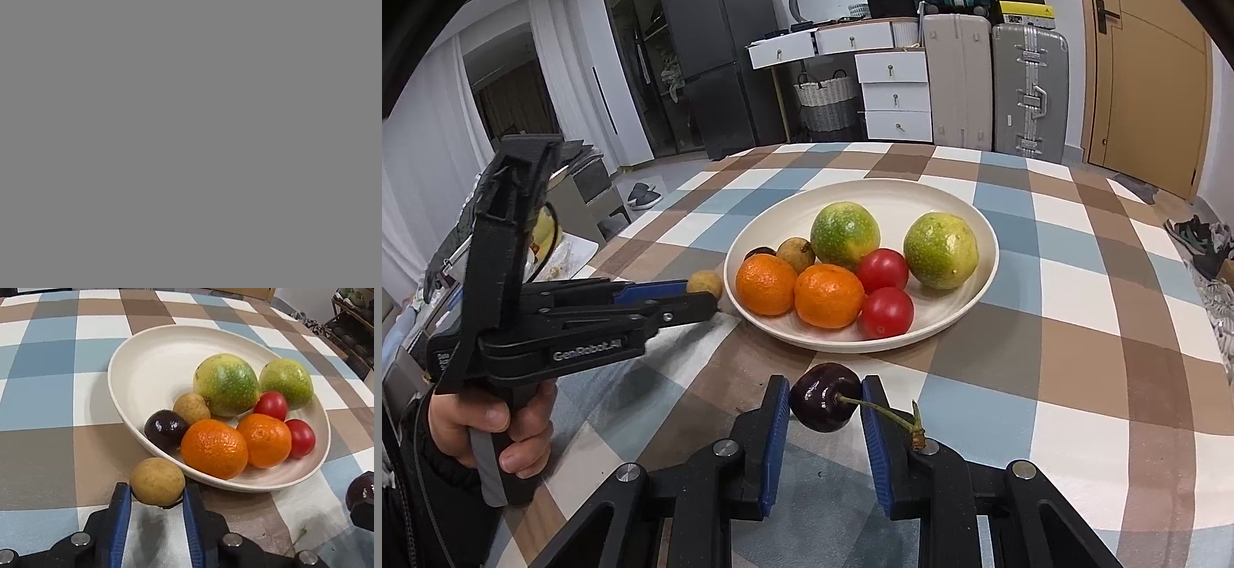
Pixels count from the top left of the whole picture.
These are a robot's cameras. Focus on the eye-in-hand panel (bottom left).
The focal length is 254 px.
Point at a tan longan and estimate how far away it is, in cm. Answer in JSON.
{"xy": [157, 481], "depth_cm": 13.2}
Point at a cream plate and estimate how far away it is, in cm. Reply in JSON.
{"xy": [147, 361], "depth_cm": 26.5}
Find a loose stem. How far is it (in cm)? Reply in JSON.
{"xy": [297, 536], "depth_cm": 15.8}
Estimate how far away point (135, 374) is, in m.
0.247
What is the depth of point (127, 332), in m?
0.323
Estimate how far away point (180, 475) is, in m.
0.137
